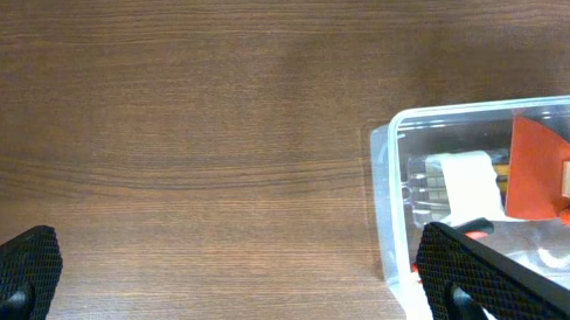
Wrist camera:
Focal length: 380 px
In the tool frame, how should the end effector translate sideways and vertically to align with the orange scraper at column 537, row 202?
right: 10.9 inches, down: 6.2 inches

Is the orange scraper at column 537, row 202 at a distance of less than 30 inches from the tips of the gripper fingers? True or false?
true

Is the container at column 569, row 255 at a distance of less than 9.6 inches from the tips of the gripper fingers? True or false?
false

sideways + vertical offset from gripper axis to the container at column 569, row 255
right: 12.9 inches, down: 8.8 inches

